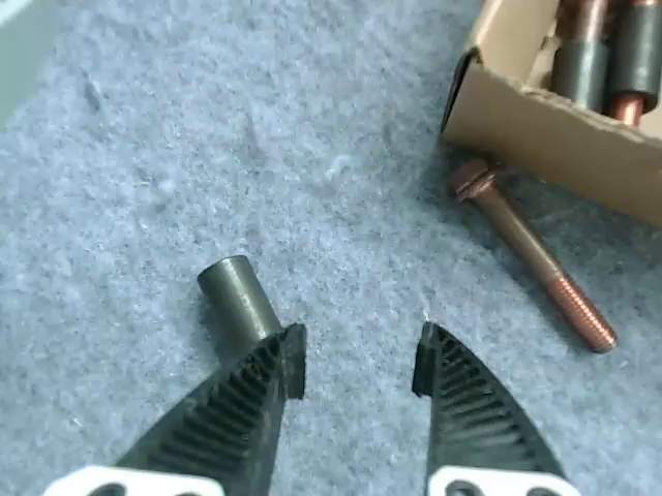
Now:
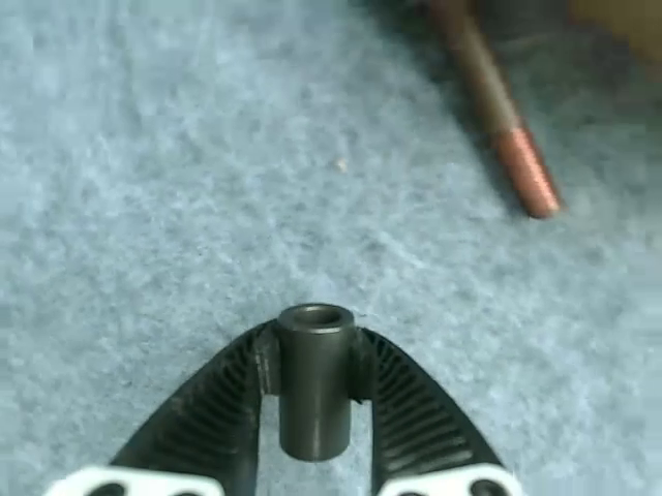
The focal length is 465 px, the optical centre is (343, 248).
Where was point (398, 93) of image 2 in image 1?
[463, 258]
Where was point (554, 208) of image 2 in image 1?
[613, 340]
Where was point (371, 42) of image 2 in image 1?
[438, 225]
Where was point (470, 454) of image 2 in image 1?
on the gripper
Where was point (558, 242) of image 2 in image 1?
[624, 373]
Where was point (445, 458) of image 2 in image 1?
on the gripper
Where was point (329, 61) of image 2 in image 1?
[407, 240]
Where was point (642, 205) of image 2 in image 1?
out of view
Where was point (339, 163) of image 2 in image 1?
[422, 315]
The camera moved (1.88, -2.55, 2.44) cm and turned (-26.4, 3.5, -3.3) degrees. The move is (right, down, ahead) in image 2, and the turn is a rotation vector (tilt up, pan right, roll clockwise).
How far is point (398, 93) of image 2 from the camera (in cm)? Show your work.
Match in image 1: (463, 258)
Lens distortion: small
Without the rotation = (463, 258) rotated by (26.4, -3.5, 3.3) degrees = (449, 38)
Disparity in y = 38 − 93 = -55 px
Pixels from centre = 38 − 248 = -210 px
Depth = (focal length × move down − pixels from centre × move ahead) / disparity = (465 × (-2.55) − (-210) × 2.44) / (-55) = (-1185.75 − (-512.4)) / (-55) = -673.35 / (-55) = 12.2 cm
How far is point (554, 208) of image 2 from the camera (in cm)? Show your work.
Match in image 1: (613, 340)
Lens distortion: small
Without the rotation = (613, 340) rotated by (26.4, -3.5, 3.3) degrees = (579, 137)
Disparity in y = 137 − 208 = -71 px
Pixels from centre = 137 − 248 = -111 px
Depth = (focal length × move down − pixels from centre × move ahead) / disparity = (465 × (-2.55) − (-111) × 2.44) / (-71) = (-1185.75 − (-270.84)) / (-71) = -914.91 / (-71) = 12.9 cm
